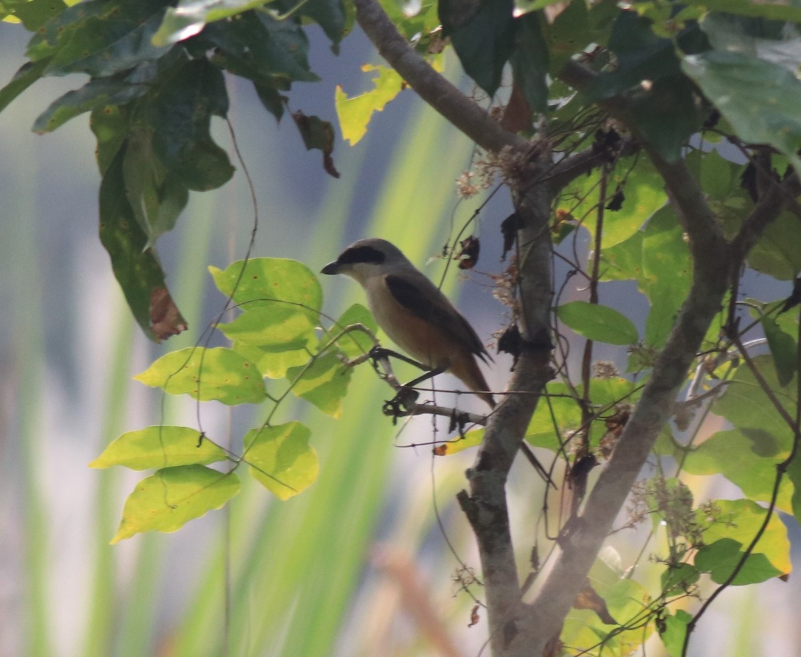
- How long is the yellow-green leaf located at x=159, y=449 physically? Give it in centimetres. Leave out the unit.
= 9.9
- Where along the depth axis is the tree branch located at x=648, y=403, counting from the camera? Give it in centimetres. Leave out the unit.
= 95.7
